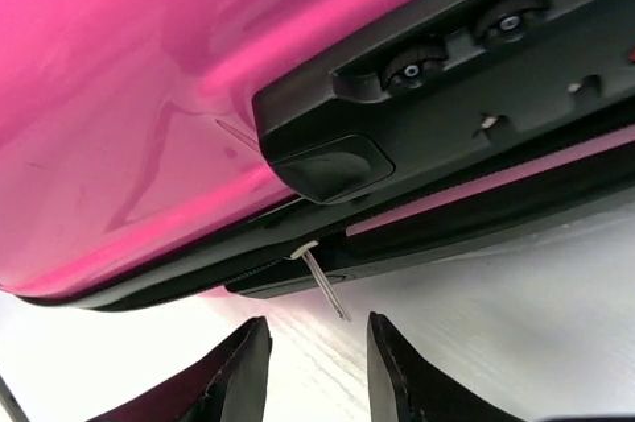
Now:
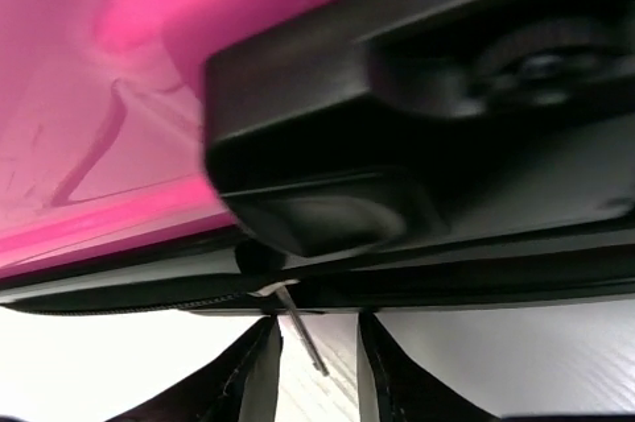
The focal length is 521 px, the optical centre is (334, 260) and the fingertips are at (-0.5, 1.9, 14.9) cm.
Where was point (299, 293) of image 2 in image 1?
[319, 259]
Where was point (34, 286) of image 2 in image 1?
[119, 285]
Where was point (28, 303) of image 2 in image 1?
[115, 303]
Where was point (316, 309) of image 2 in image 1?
[336, 272]
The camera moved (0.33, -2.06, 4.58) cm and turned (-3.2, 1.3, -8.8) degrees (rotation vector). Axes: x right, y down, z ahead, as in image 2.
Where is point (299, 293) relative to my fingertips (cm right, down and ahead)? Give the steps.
Same point in image 1: (319, 259)
Lens distortion: small
Corrected for the turn = (319, 259) rotated by (3.2, -1.3, 8.8) degrees = (310, 227)
Disparity in y = 227 − 293 = -66 px
Pixels from centre = 227 − 260 = -33 px
Depth = (focal length × move down − pixels from centre × move ahead) / disparity = (521 × (-2.06) − (-33) × 4.58) / (-66) = (-1073.26 − (-151.14)) / (-66) = -922.12 / (-66) = 14.0 cm
Right of the camera = (x − centre x) × depth / focal length = (299 − 334) × 14.0 / 521 = -0.9 cm
Down from the camera = (y − centre y) × depth / focal length = (293 − 260) × 14.0 / 521 = 0.9 cm
Offset = (right, down, depth) − fingertips = (-0.9, 0.9, 14.0) − (-0.5, 1.9, 14.9) = (-0.4, -1.0, -0.9) cm
Between the fingers? maybe
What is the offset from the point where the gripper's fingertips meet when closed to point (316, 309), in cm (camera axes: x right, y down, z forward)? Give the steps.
Same point in image 1: (336, 272)
Lens distortion: small
Corrected for the turn = (336, 272) rotated by (3.2, -1.3, 8.8) degrees = (325, 242)
Disparity in y = 242 − 309 = -67 px
Pixels from centre = 242 − 260 = -18 px
Depth = (focal length × move down − pixels from centre × move ahead) / disparity = (521 × (-2.06) − (-18) × 4.58) / (-67) = (-1073.26 − (-82.44)) / (-67) = -990.82 / (-67) = 14.8 cm
Right of the camera = (x − centre x) × depth / focal length = (316 − 334) × 14.8 / 521 = -0.5 cm
Down from the camera = (y − centre y) × depth / focal length = (309 − 260) × 14.8 / 521 = 1.4 cm
Offset = (right, down, depth) − fingertips = (-0.5, 1.4, 14.8) − (-0.5, 1.9, 14.9) = (0.0, -0.5, -0.1) cm
Between the fingers? yes
